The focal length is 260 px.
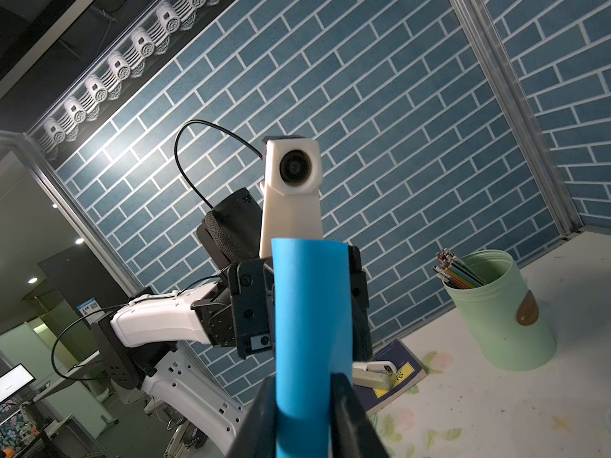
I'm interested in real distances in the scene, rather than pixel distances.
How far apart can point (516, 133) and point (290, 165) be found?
0.688m

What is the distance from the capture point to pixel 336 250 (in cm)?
8.6

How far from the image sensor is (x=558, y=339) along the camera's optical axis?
42.3 centimetres

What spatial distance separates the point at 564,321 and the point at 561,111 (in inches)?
14.91

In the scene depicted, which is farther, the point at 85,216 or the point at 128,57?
the point at 85,216

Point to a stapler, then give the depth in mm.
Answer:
(372,377), 533 mm

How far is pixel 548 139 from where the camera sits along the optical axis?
585 millimetres

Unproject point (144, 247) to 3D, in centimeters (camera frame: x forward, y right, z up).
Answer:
(67.1, -42.8, -4.6)

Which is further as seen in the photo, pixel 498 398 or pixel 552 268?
pixel 552 268

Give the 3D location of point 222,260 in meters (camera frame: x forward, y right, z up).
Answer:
(0.249, -0.081, -0.029)

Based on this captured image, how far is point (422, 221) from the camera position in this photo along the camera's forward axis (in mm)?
660

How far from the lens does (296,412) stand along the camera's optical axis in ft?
0.257

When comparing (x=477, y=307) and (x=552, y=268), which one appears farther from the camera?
(x=552, y=268)

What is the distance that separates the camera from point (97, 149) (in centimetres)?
62.4

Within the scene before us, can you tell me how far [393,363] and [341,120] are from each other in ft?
1.700

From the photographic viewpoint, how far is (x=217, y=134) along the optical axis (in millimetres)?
616

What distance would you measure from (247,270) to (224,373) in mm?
702

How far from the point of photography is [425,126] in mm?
619

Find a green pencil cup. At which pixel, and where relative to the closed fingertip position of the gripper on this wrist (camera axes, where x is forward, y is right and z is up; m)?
[503,313], offset (0.300, 0.300, -0.066)
